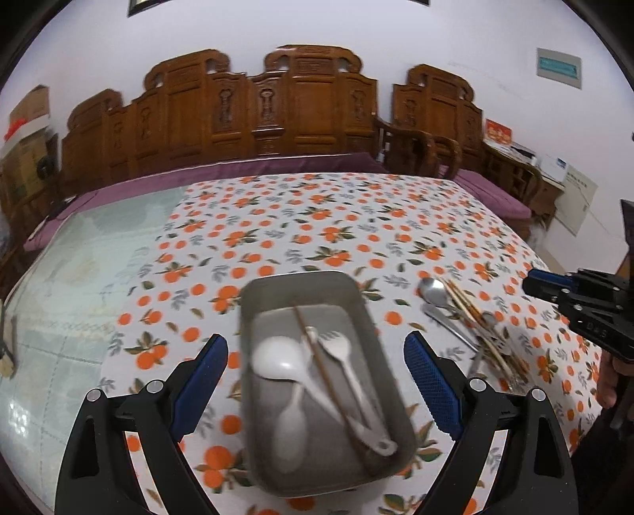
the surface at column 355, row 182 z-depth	61.1 cm.
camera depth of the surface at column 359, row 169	102.8 cm.
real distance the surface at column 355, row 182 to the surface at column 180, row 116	108.5 cm.
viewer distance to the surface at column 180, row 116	96.7 cm.
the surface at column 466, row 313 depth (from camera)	28.2 cm.
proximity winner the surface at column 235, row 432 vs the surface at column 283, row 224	The surface at column 235, row 432.
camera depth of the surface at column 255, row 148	112.8 cm.
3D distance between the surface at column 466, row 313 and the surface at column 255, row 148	120.8 cm.
